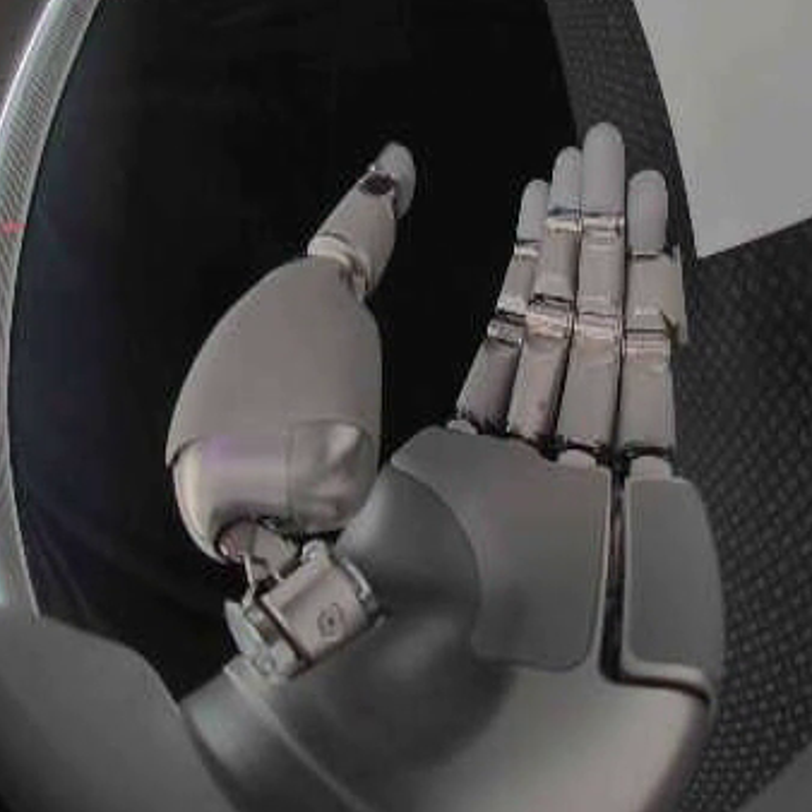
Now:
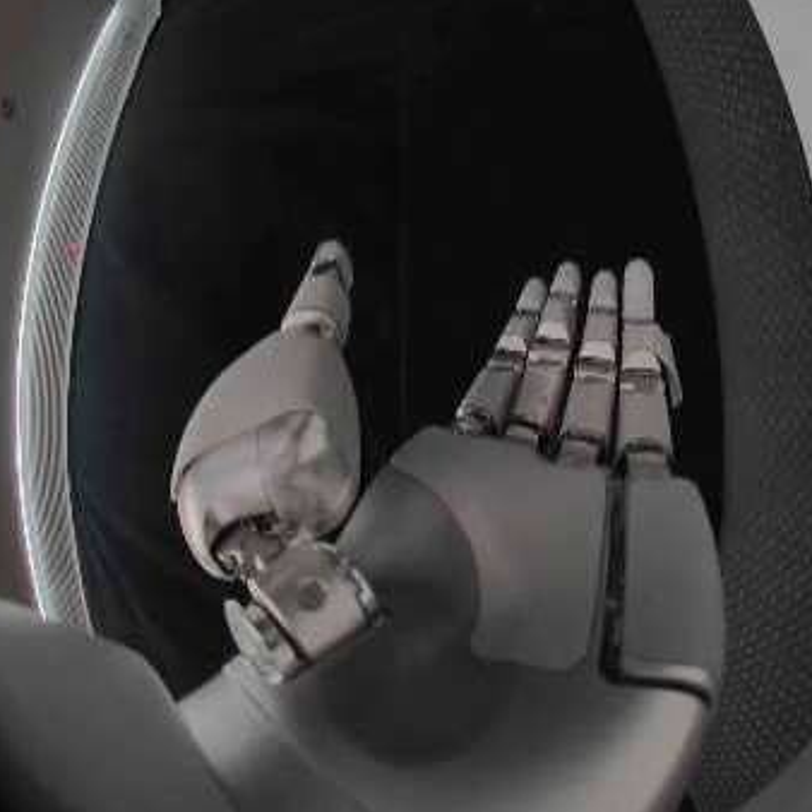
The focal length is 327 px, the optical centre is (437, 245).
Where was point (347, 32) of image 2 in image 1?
[287, 14]
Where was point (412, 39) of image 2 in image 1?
[348, 24]
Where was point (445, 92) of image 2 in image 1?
[376, 77]
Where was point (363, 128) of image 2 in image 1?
[296, 109]
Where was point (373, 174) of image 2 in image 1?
[302, 153]
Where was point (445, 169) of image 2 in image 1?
[370, 150]
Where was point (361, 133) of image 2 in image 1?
[293, 114]
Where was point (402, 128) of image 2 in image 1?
[332, 110]
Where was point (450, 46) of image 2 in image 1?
[384, 33]
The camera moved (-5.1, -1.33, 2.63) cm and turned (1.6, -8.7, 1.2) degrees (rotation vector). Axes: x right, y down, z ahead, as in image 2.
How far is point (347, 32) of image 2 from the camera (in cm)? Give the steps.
In image 1: (287, 14)
Lens distortion: too large to triangulate
Depth ≈ 73.3 cm
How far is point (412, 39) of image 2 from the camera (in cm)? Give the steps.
In image 1: (348, 24)
Lens distortion: too large to triangulate
Depth ≈ 69.2 cm
